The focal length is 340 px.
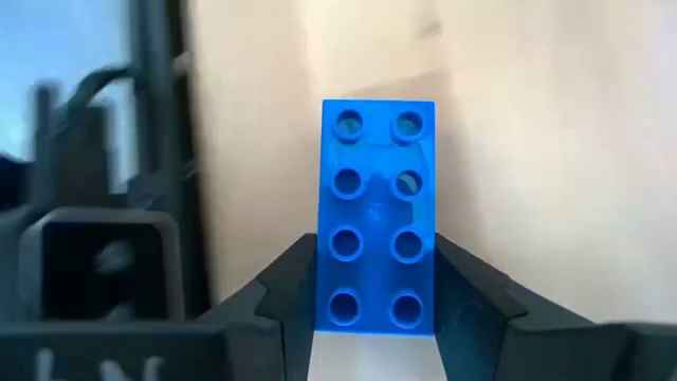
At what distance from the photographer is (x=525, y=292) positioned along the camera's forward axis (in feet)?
0.217

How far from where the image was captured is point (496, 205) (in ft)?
0.338

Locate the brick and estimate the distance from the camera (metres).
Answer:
(377, 216), 0.088 metres

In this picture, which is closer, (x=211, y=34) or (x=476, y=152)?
(x=476, y=152)

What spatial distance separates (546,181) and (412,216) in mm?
45

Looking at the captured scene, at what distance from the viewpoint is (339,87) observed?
11.7 centimetres

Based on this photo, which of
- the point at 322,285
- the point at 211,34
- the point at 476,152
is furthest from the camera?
the point at 211,34

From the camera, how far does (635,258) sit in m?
0.094

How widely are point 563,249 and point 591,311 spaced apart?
1.8 centimetres

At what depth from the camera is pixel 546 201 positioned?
10.1cm

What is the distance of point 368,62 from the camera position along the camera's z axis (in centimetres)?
11.5

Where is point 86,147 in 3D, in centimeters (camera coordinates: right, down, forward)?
(-9.2, -1.5, 12.5)

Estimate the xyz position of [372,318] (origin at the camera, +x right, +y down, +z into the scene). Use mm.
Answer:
(9, 31, 84)

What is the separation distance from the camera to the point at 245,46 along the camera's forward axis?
12.7 cm

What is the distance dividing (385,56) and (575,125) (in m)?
0.061

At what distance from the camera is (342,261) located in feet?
0.282

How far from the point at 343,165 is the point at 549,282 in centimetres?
6.9

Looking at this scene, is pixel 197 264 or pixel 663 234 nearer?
pixel 663 234
